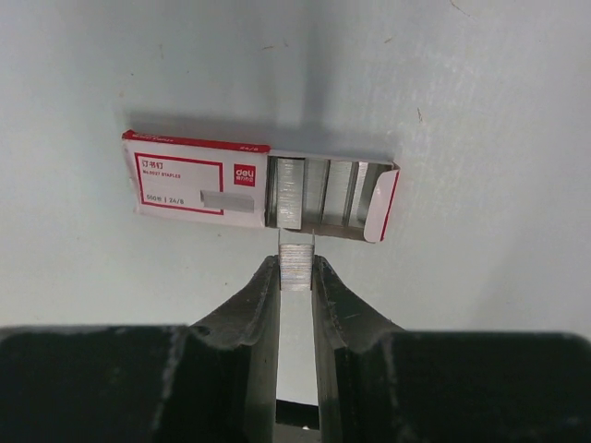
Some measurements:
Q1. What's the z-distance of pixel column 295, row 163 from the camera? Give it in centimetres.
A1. 16 centimetres.

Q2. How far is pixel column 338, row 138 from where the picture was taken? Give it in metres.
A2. 0.16 metres.

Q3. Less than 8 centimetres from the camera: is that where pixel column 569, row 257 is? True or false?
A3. False.

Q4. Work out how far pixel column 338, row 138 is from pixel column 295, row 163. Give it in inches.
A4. 1 inch.

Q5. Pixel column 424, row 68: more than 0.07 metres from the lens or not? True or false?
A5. True.

